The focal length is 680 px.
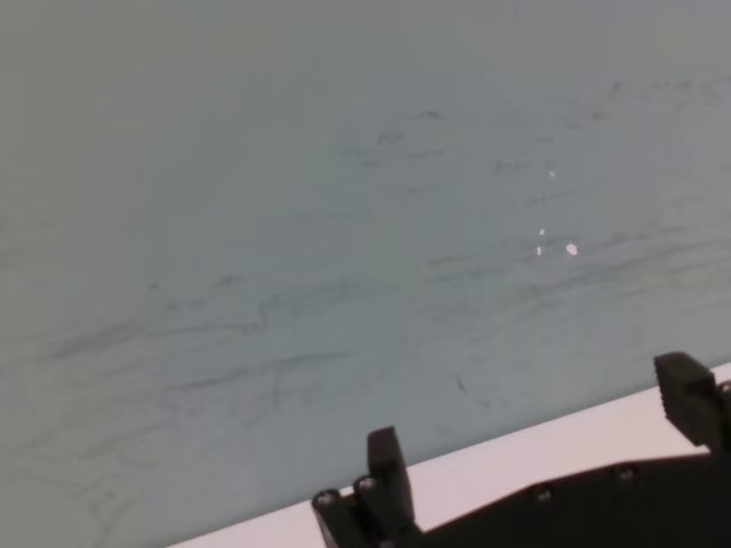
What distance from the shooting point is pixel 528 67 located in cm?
48.2

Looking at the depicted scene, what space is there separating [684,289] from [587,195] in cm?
11.6

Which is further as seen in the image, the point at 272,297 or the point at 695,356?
the point at 695,356

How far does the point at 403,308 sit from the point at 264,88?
174 millimetres

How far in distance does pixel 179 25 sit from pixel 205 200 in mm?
104

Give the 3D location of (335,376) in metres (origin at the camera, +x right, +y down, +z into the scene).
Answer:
(-0.027, 0.063, 0.478)

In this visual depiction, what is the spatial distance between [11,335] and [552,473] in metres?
0.348

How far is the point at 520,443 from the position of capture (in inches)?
19.56

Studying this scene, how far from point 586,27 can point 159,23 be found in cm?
28.9

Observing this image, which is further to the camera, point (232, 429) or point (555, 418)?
point (555, 418)

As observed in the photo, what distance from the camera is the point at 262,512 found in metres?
0.478

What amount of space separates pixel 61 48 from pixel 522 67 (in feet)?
0.969

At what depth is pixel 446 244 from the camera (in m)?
0.485

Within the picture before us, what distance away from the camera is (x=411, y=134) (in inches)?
18.37

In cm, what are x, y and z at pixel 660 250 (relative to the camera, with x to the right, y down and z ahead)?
(22.1, -2.8, 53.3)

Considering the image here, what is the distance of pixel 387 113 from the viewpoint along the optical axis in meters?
0.460

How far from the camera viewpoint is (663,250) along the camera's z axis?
53.4 cm

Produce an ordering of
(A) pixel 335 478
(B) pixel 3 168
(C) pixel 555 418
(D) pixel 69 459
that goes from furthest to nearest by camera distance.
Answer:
1. (C) pixel 555 418
2. (A) pixel 335 478
3. (D) pixel 69 459
4. (B) pixel 3 168

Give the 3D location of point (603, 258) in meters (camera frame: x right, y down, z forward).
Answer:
(0.173, -0.021, 0.521)

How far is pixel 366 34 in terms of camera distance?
0.448 meters

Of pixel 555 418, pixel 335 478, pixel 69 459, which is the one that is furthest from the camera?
pixel 555 418

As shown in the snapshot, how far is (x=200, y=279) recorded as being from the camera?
44.3 cm

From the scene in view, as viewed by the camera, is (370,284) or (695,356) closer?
(370,284)
